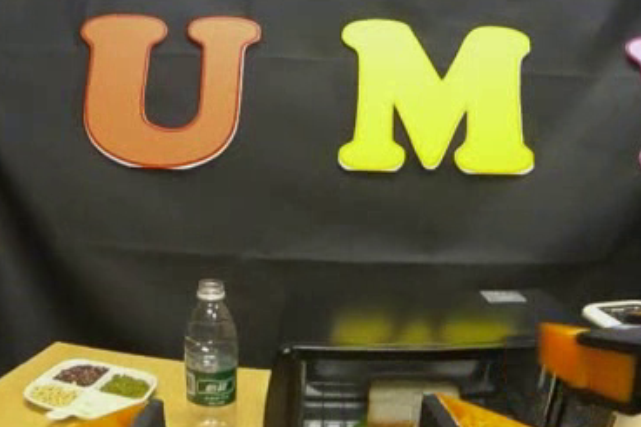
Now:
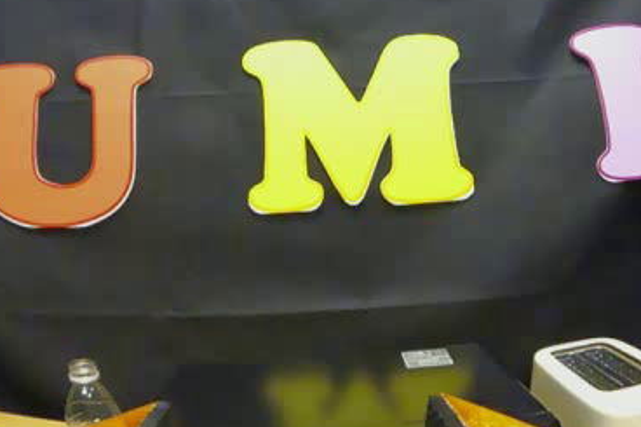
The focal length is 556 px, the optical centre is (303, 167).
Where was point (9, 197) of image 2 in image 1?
[113, 137]
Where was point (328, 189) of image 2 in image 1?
[409, 153]
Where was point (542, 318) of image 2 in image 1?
[582, 284]
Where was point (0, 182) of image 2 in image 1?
[106, 122]
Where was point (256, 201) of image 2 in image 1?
[345, 158]
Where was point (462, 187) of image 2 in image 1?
[524, 163]
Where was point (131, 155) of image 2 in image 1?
[235, 108]
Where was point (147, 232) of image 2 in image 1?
[239, 179]
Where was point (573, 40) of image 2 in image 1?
[629, 46]
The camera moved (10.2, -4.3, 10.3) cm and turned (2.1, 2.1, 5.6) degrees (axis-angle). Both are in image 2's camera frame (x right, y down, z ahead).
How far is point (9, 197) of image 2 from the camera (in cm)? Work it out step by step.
In image 1: (113, 137)
Lens distortion: too large to triangulate
Depth by eye ≈ 77.2 cm
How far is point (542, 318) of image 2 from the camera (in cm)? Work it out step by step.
In image 1: (582, 284)
Lens distortion: too large to triangulate
Depth by eye ≈ 74.6 cm
